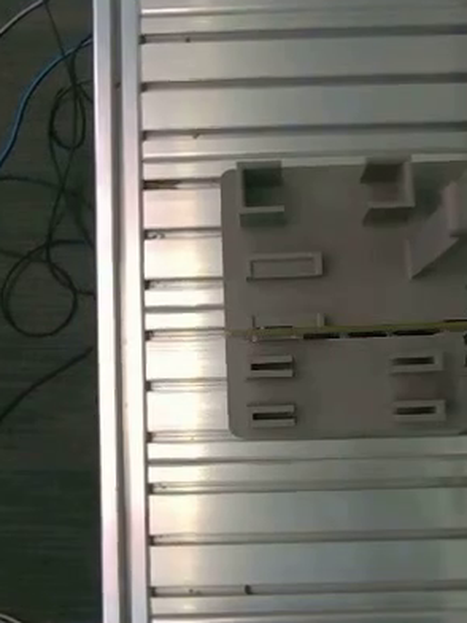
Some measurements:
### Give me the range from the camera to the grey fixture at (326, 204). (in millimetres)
The distance from the camera to the grey fixture at (326, 204) is 492 mm.

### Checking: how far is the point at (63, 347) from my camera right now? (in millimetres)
The estimated depth of the point at (63, 347) from the camera is 1340 mm.

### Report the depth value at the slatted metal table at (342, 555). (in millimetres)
The slatted metal table at (342, 555) sits 465 mm from the camera.

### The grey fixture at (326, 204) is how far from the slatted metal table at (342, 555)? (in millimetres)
Going straight from the slatted metal table at (342, 555) to the grey fixture at (326, 204) covers 270 mm.

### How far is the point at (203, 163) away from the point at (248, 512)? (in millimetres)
Between the point at (203, 163) and the point at (248, 512), the distance is 276 mm.

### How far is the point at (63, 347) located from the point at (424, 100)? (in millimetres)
The distance separating the point at (63, 347) and the point at (424, 100) is roughly 1006 mm.

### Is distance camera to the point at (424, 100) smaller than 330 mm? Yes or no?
No

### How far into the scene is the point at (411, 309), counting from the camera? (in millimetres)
The point at (411, 309) is at a depth of 479 mm.

